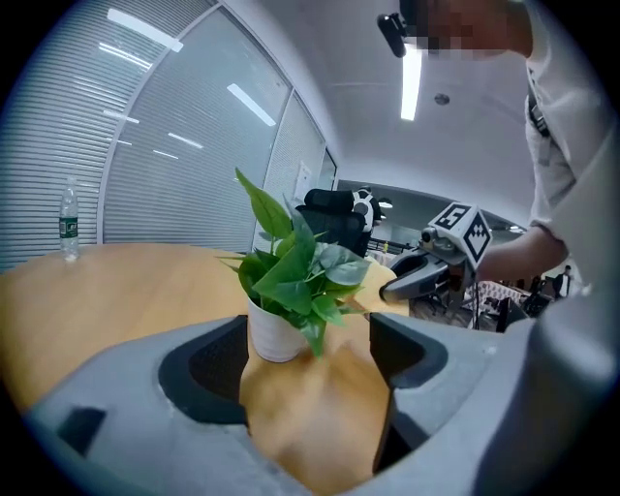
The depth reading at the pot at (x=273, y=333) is 6.5 inches.
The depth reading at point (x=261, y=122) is 39.7 inches.
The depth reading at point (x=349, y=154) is 121.5 inches.
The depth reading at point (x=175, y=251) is 18.4 inches.
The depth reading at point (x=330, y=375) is 7.0 inches.
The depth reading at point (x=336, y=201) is 37.8 inches.
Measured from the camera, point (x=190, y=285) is 11.7 inches away.
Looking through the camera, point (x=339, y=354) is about 8.9 inches away.
